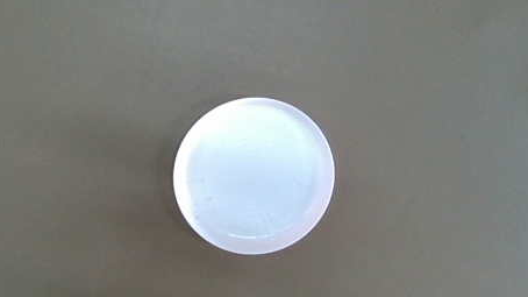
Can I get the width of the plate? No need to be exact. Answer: Just about 7 inches.
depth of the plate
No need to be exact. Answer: Maybe 21 inches.
